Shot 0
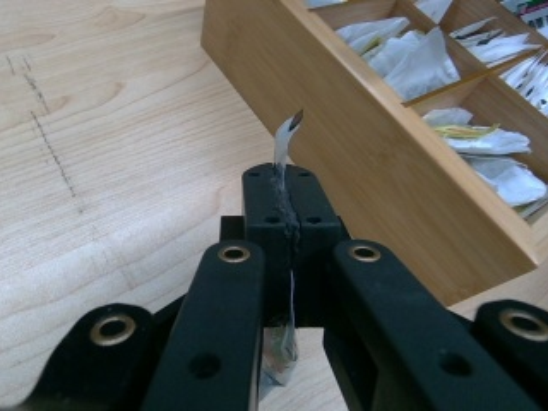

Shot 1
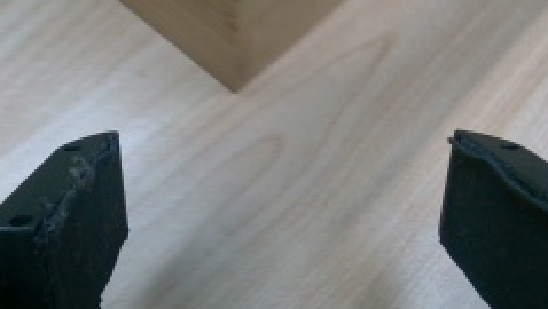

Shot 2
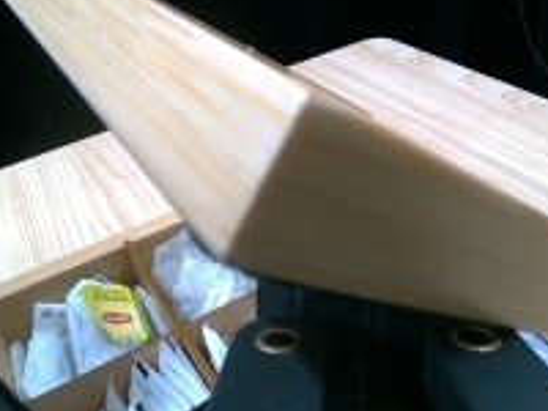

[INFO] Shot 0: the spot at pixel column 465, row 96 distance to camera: 8 inches.
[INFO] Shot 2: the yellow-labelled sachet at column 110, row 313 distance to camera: 10 inches.
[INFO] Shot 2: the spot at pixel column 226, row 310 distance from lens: 10 inches.
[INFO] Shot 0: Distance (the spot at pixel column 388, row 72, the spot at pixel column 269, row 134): 3 inches.
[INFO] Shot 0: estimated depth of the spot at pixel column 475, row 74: 8 inches.
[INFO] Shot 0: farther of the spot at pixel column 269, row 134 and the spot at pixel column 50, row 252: The spot at pixel column 269, row 134.
